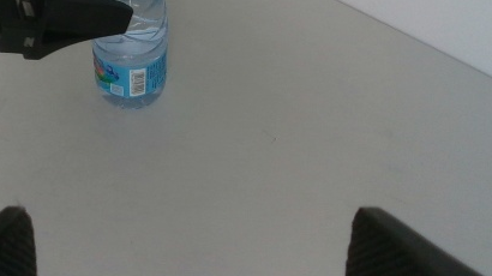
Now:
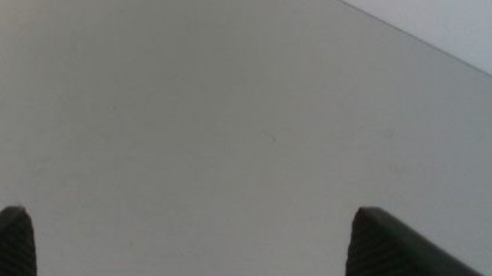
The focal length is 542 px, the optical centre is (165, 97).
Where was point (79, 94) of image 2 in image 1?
[80, 94]
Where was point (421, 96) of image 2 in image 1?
[421, 96]
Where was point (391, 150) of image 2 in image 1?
[391, 150]
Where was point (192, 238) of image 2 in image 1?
[193, 237]
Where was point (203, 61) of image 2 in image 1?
[203, 62]
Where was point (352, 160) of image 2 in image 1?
[352, 159]
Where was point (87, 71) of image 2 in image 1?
[87, 71]
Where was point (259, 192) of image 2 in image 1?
[260, 192]
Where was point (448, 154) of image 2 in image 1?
[448, 153]
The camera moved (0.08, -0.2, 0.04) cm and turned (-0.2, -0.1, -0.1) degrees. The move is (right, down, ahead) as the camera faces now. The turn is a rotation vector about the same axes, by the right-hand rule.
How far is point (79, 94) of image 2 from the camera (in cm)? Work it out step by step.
In image 1: (80, 94)
Lens distortion: small
Corrected for the turn = (80, 94) rotated by (0.2, 0.1, 0.1) degrees = (81, 92)
Disparity in x = 81 - 79 = 2 px, too small to triangulate
Estimated depth ≈ 51.7 cm
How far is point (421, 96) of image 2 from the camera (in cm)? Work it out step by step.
In image 1: (421, 96)
Lens distortion: small
Corrected for the turn = (421, 96) rotated by (0.2, 0.1, 0.1) degrees = (422, 95)
Disparity in x = 422 - 421 = 1 px, too small to triangulate
Estimated depth ≈ 53.7 cm
